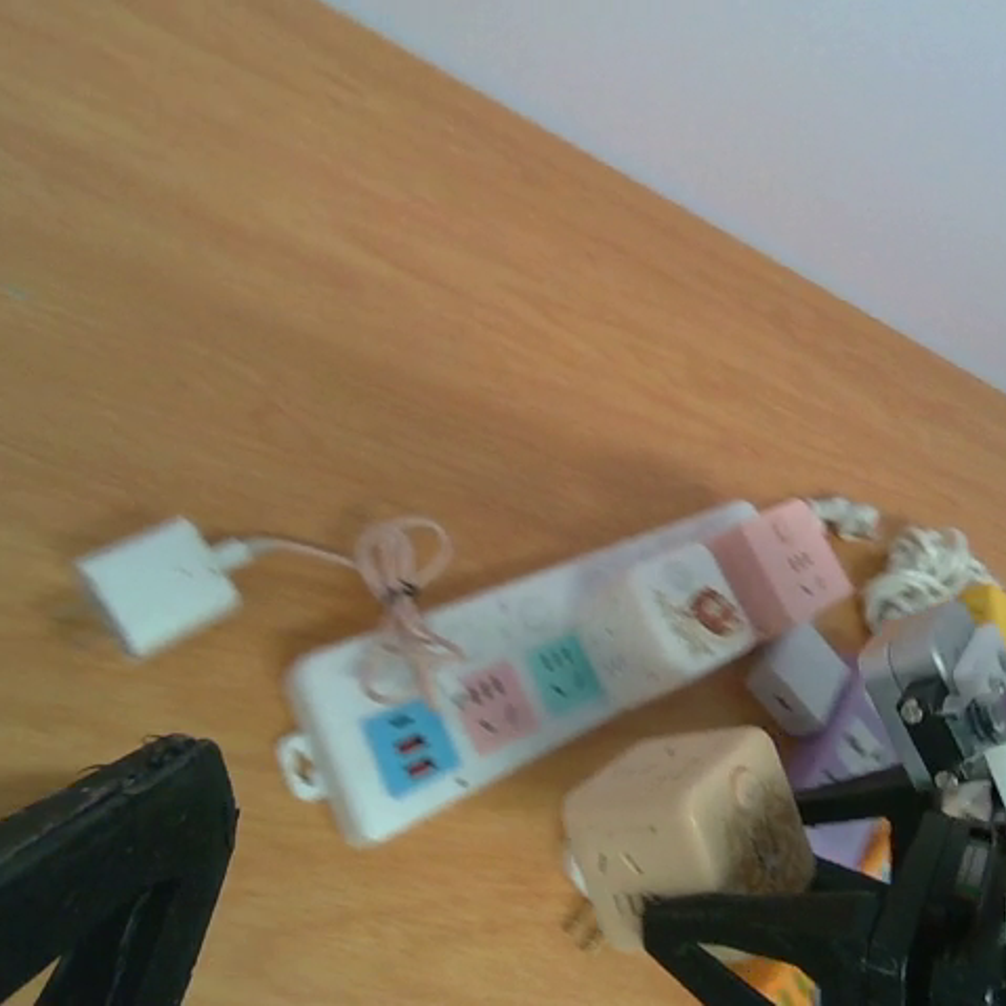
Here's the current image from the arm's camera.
Is the white charger's width bigger than 2 centimetres? True or false? True.
Which is the closer of the two, the white charger or the strip? white charger
Distance between the white charger @ (154, 587) and the strip @ (549, 668) please
Report lengths in centimetres. Leave out the unit. 17.1
